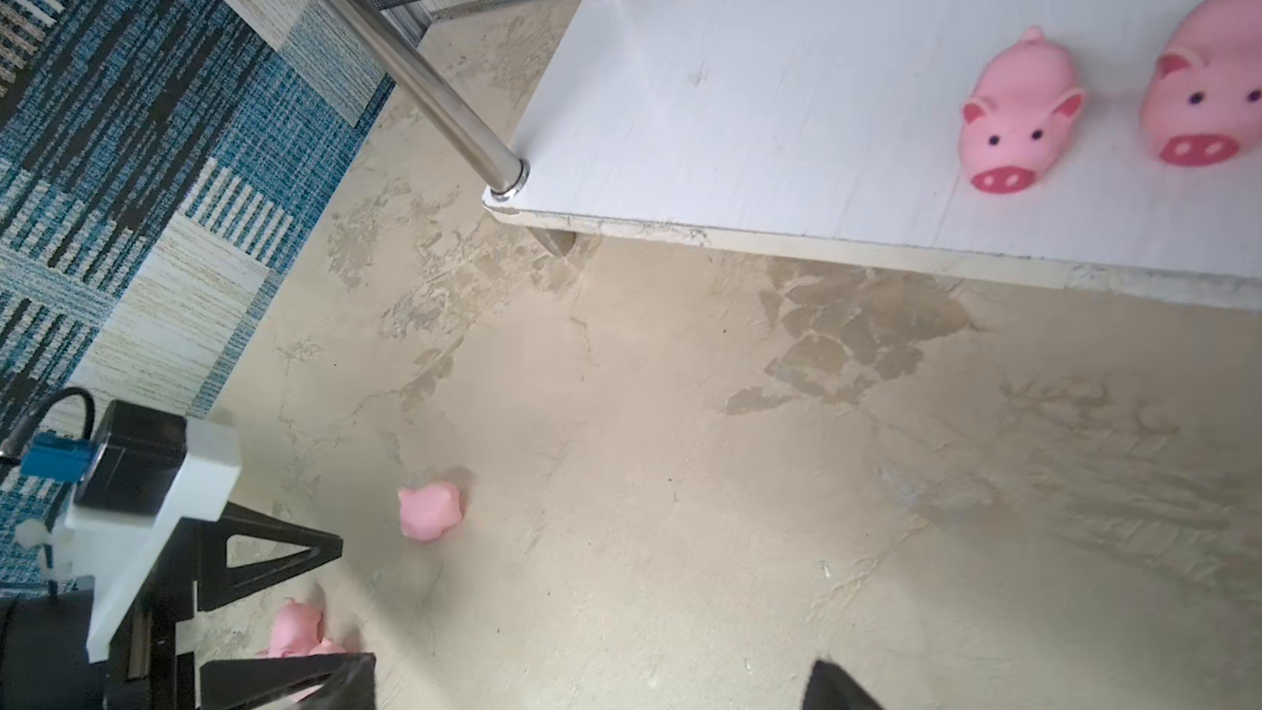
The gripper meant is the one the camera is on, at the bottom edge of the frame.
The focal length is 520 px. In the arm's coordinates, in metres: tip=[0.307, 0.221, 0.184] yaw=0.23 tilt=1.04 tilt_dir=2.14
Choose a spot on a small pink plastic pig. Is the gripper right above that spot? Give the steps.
Small pink plastic pig: at (1023, 106)
Where the gripper would land: (777, 693)
Offset right in the picture: about 0.125 m
Offset up in the picture: about 0.160 m
Picture right, in the arm's axes = (cos(yaw), sin(yaw)) = (cos(0.23), sin(0.23)) = (0.974, 0.228)
Picture up, in the arm's axes = (-sin(yaw), cos(yaw)) = (-0.228, 0.974)
Move = offset right * picture right + offset up * picture up = 0.125 * (0.974, 0.228) + 0.160 * (-0.228, 0.974) = (0.085, 0.184) m
Goal = tip + move = (0.307, 0.221) + (0.085, 0.184) = (0.392, 0.405) m
Length of the move = sqrt(0.085^2 + 0.184^2) = 0.203 m
Lined up (within 0.02 m)? 0.203 >= 0.02, so no
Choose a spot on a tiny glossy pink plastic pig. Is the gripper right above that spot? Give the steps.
Tiny glossy pink plastic pig: at (431, 505)
Where the gripper would land: (777, 693)
Offset right in the picture: about -0.192 m
Offset up in the picture: about 0.100 m
Picture right, in the arm's axes = (cos(yaw), sin(yaw)) = (cos(0.23), sin(0.23)) = (0.974, 0.228)
Picture up, in the arm's axes = (-sin(yaw), cos(yaw)) = (-0.228, 0.974)
Move = offset right * picture right + offset up * picture up = -0.192 * (0.974, 0.228) + 0.100 * (-0.228, 0.974) = (-0.210, 0.054) m
Goal = tip + move = (0.307, 0.221) + (-0.210, 0.054) = (0.097, 0.275) m
Length of the move = sqrt((-0.210)^2 + 0.054^2) = 0.217 m
Lined up (within 0.02 m)? 0.217 >= 0.02, so no
